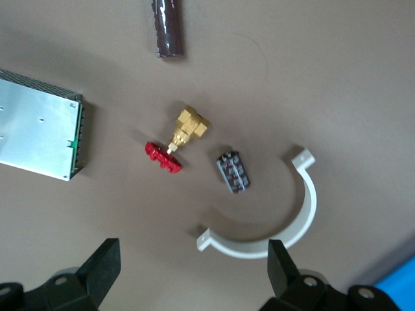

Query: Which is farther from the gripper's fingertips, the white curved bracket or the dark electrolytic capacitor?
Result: The white curved bracket.
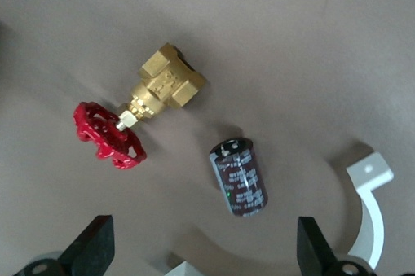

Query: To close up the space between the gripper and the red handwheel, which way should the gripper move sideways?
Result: Left.
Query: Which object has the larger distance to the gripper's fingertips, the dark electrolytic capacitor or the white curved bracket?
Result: The white curved bracket.
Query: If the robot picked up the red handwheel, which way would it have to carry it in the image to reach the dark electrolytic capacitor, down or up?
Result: Down.
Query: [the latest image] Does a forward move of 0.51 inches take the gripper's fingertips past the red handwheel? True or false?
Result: False.
